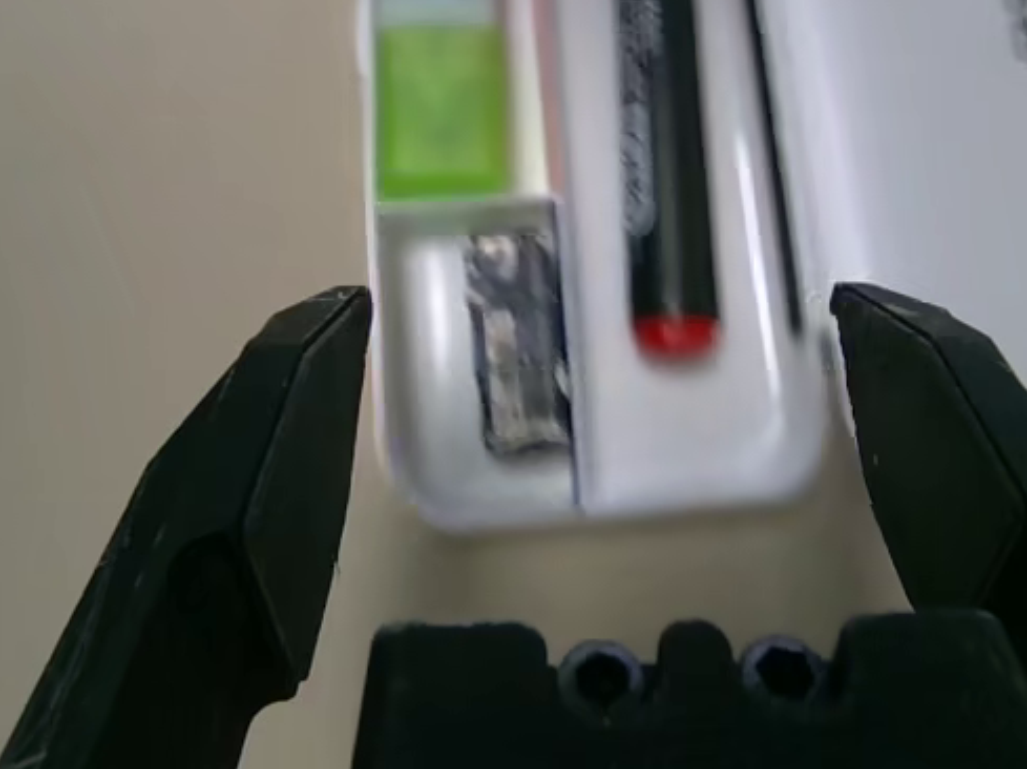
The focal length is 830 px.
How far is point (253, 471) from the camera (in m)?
0.081
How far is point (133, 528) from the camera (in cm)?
7.5
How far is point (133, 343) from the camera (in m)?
0.166
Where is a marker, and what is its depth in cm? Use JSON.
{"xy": [666, 196], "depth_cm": 16.7}
